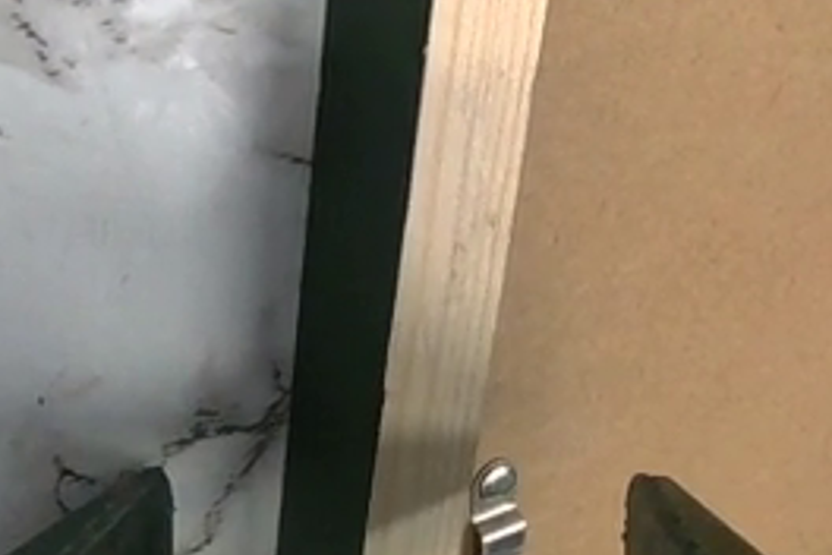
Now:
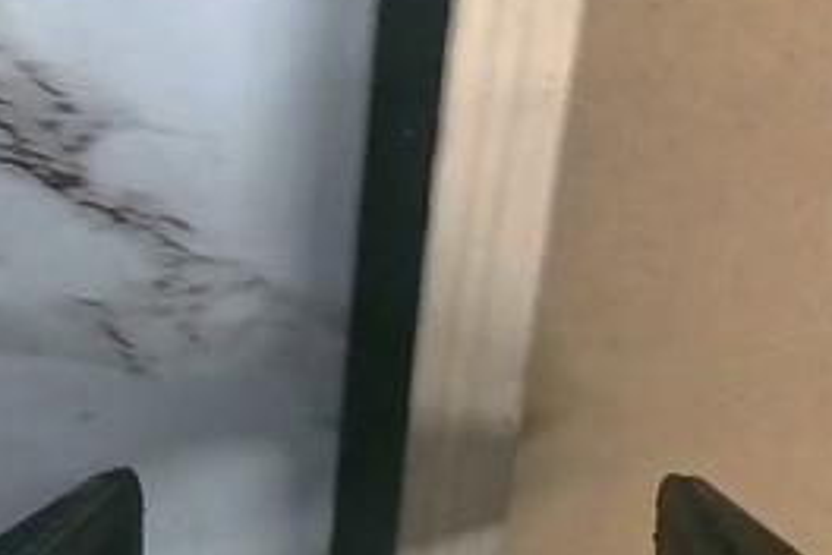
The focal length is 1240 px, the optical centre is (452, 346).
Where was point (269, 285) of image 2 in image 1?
out of view
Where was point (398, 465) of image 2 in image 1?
moved
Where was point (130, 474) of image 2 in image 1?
on the gripper
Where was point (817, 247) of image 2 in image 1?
out of view
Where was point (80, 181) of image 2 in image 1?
out of view
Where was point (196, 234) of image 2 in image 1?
out of view
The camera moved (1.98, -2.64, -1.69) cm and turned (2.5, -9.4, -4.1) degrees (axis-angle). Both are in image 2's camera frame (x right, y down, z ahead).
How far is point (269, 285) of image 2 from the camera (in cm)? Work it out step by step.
In image 1: out of view, so can't triangulate
Estimated depth ≈ 14.9 cm
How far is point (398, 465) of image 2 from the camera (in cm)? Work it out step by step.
In image 1: it moved, so can't triangulate
Estimated depth ≈ 15.1 cm
